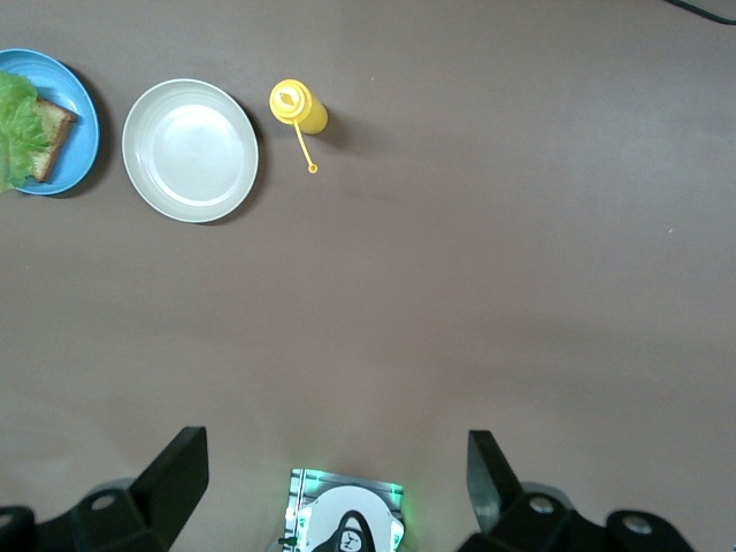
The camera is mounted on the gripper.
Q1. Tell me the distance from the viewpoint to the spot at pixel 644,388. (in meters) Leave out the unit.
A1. 0.700

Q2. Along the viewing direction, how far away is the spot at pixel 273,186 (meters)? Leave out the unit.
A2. 0.661

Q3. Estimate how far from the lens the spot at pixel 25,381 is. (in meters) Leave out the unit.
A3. 0.759

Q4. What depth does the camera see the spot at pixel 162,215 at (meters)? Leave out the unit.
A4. 0.681

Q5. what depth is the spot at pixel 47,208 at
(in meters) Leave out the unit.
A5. 0.689

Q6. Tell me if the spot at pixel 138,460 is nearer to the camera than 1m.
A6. yep

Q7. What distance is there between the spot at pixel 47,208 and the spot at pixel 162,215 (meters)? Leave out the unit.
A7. 0.186

